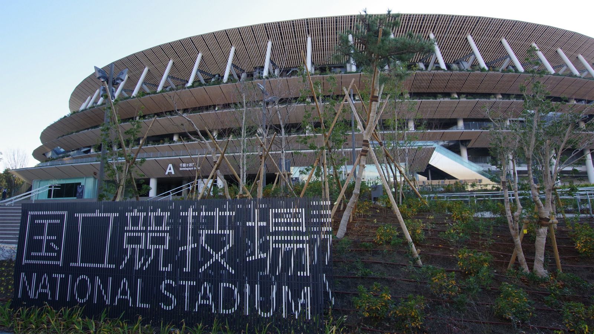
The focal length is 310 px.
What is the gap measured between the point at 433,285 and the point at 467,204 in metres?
8.29

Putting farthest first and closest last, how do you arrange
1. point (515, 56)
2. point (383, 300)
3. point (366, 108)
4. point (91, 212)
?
point (515, 56) → point (366, 108) → point (91, 212) → point (383, 300)

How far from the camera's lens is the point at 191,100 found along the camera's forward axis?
32844 millimetres

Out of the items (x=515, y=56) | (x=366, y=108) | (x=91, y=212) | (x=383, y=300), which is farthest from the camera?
(x=515, y=56)

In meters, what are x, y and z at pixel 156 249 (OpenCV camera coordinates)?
(-2.59, 1.51, 5.80)

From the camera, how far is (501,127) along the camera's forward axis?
7734 mm

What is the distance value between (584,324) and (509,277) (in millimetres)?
1890

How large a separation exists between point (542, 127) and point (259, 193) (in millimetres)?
7928

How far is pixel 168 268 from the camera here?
5684 millimetres

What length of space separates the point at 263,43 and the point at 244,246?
33850 millimetres

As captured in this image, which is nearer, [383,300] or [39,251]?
[383,300]

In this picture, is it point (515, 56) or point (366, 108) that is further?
point (515, 56)

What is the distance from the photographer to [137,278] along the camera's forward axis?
5785mm

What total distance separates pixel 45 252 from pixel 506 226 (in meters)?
11.6

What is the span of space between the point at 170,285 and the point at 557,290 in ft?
22.8

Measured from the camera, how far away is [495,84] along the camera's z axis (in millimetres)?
31828

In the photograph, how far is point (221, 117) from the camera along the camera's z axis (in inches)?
1129

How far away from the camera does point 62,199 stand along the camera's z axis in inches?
1158

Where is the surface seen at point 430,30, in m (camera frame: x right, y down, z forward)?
(14.30, -14.58, 33.66)

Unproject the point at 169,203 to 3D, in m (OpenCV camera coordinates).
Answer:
(-2.40, 0.69, 5.93)

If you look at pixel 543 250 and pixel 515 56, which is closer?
pixel 543 250

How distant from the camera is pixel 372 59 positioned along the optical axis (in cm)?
770

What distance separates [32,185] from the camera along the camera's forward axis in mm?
32188
